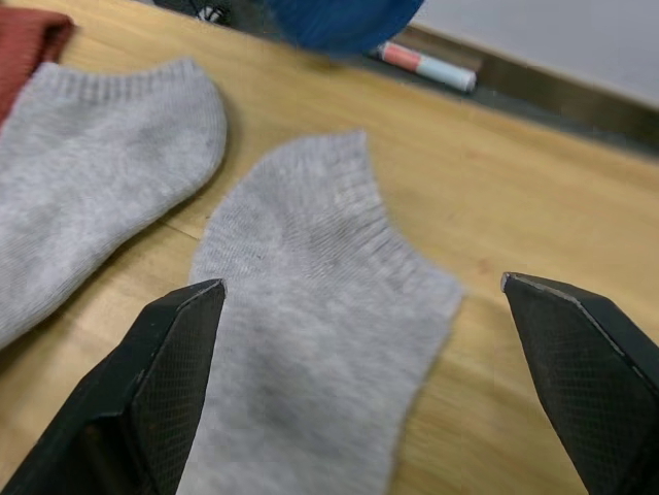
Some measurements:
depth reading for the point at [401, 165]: 16 cm.
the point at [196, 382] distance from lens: 8 cm.
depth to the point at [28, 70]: 19 cm.
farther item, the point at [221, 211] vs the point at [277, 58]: The point at [277, 58].
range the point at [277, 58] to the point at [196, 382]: 16 cm.
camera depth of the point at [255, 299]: 14 cm.
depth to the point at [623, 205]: 14 cm.
